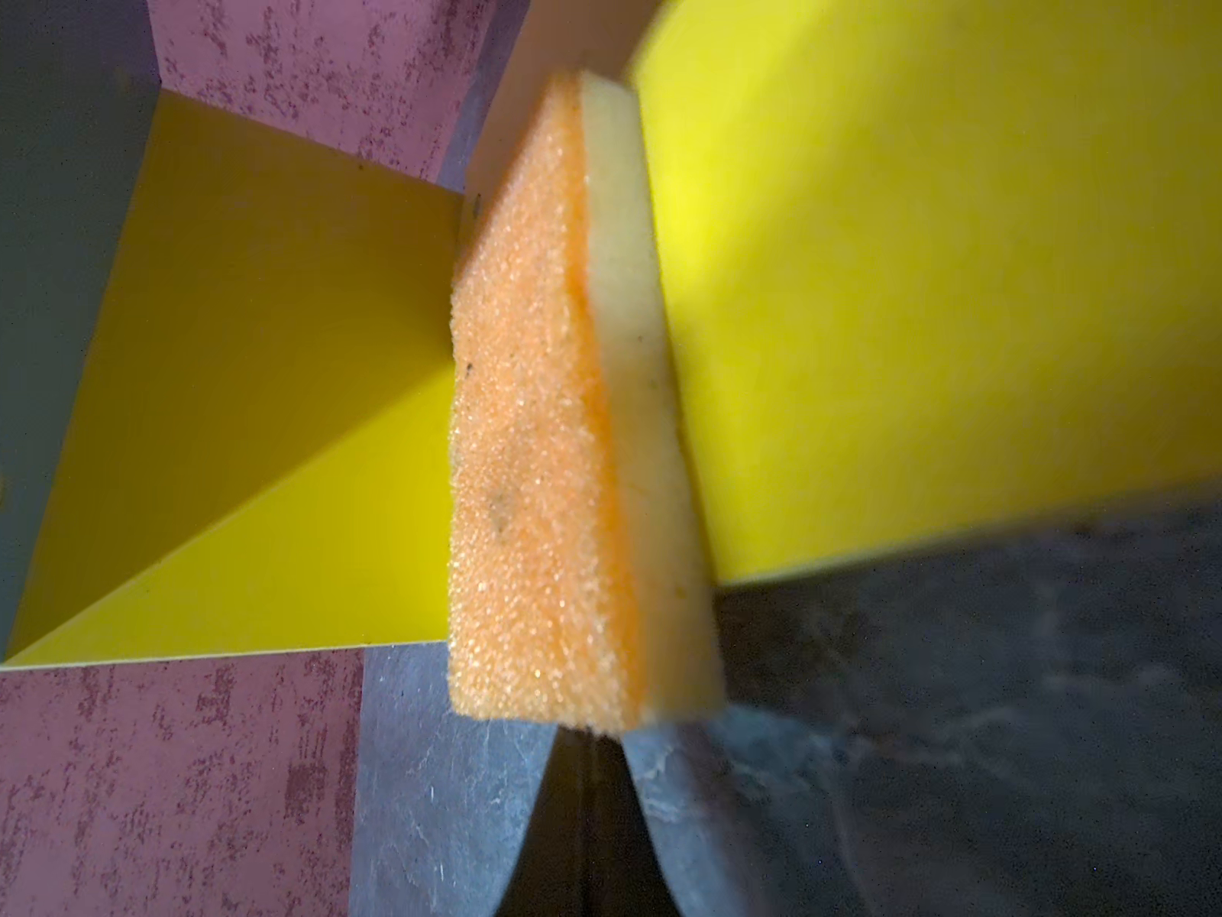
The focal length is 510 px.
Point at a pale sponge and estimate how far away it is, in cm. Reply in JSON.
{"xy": [581, 581], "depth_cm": 7.9}
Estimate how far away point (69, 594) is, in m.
0.14
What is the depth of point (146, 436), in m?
0.17
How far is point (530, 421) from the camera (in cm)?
9.9
